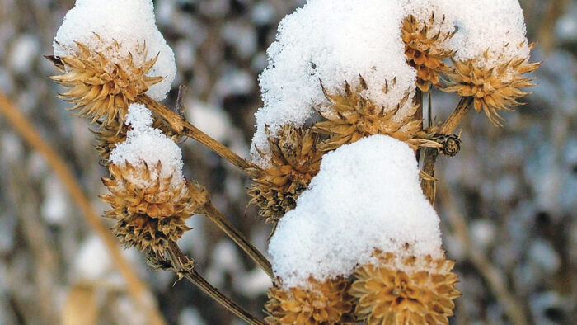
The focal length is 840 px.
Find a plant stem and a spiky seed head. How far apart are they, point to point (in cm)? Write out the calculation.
Plant stem: at (194, 132), depth ≈ 15.6 cm
Spiky seed head: at (367, 119), depth ≈ 14.5 cm
Offset in the image plane ≈ 3.1 cm
Depth offset = 15.6 − 14.5 = 1.1 cm
Distance = √(offset in the image plane² + depth offset²) = √(3.1² + 1.1²) = 3.3 cm
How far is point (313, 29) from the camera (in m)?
0.16
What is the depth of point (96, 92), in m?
0.15
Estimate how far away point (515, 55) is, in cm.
15.5
